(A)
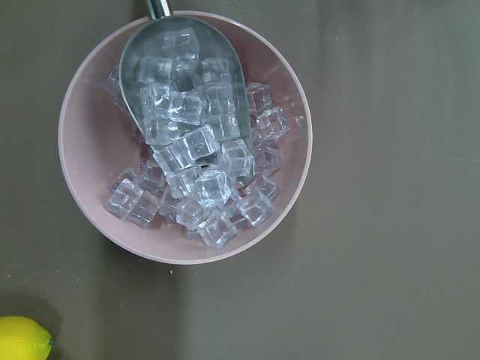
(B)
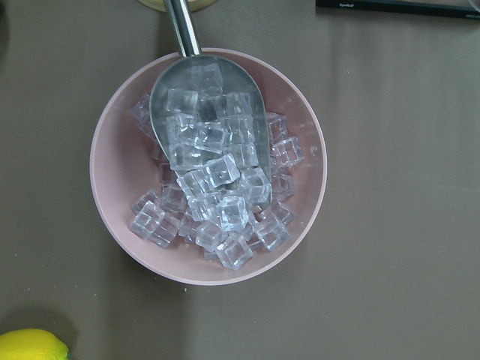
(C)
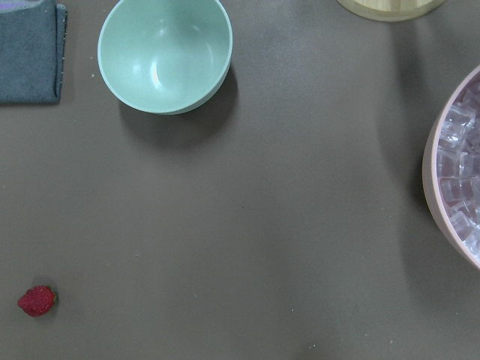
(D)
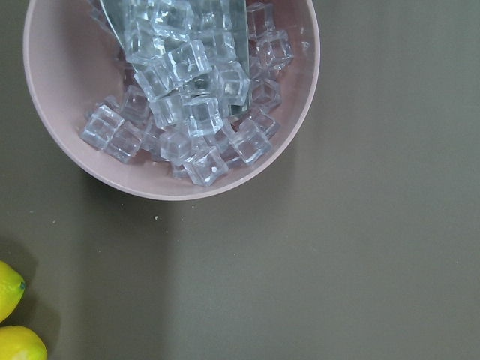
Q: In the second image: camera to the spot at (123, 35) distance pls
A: Its depth is about 38.9 centimetres.
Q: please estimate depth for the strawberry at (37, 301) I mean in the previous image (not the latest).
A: About 36.6 centimetres from the camera.
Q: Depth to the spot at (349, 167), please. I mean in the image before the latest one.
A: About 35.3 centimetres from the camera.
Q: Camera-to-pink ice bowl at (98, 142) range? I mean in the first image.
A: Its depth is about 31.1 centimetres.
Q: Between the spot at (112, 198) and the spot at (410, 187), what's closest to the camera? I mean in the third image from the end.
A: Looks like the spot at (112, 198).
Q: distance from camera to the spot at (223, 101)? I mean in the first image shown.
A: The depth is 28.3 centimetres.
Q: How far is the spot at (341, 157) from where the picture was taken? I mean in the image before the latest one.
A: Its depth is about 35.5 centimetres.
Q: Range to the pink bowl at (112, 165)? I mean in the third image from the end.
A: I'd say 31.4 centimetres.
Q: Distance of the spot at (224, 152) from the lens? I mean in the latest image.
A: 26.6 centimetres.
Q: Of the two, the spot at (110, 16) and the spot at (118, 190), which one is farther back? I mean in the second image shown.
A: It would be the spot at (110, 16).
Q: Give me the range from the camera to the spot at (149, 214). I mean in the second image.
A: Close to 32.0 centimetres.
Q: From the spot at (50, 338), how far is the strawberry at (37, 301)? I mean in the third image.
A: Straight line: 4.7 centimetres.
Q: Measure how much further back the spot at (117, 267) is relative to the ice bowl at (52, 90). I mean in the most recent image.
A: 9.3 centimetres more distance.
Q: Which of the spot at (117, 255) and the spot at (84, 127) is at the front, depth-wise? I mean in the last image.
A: The spot at (84, 127) sits closer.
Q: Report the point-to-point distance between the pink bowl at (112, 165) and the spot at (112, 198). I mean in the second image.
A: About 3.1 centimetres.
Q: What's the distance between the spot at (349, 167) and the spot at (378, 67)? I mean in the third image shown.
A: Best guess: 11.0 centimetres.
